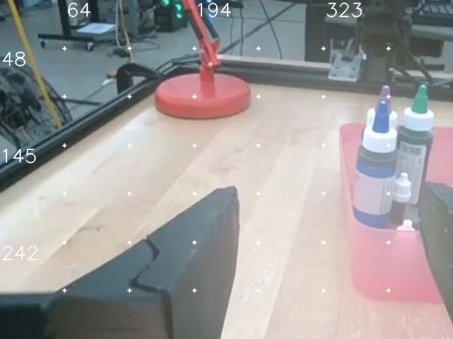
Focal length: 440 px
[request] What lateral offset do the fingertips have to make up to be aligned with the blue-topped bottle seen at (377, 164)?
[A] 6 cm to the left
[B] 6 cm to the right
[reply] B
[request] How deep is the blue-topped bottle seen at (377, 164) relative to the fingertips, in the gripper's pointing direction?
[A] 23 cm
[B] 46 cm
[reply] A
